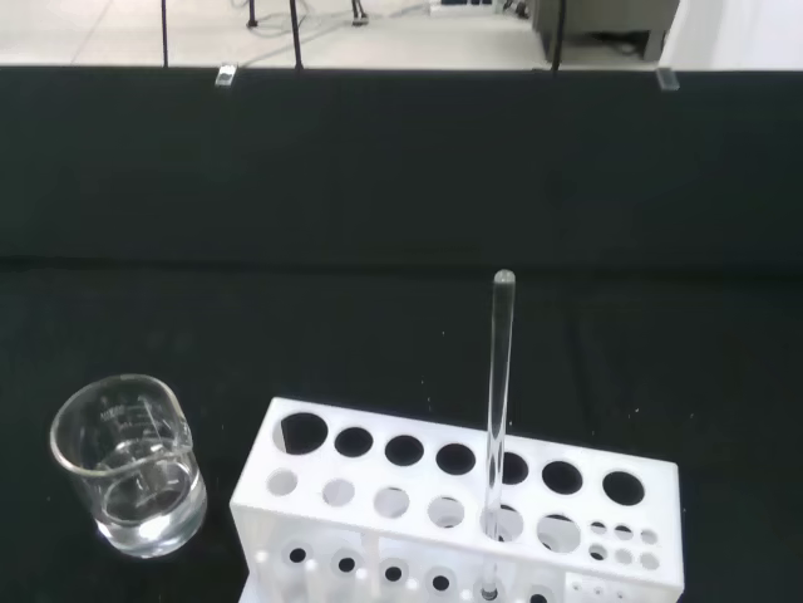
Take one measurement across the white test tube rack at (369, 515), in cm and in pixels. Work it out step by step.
True span ~ 22.9 cm
Edges: (231, 500), (678, 500)
Span in pixels = 678 - 231 = 447 px
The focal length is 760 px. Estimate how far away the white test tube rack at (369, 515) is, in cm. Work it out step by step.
Distance from the camera = focal length * true span / span in pixels = 760 * 22.9 / 447 = 38.9 cm
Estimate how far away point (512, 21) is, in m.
2.678
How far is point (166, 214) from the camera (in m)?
0.701
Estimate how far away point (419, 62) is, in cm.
248.3
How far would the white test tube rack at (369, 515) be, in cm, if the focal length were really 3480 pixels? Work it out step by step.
Distance from the camera = focal length * true span / span in pixels = 3480 * 22.9 / 447 = 178.3 cm
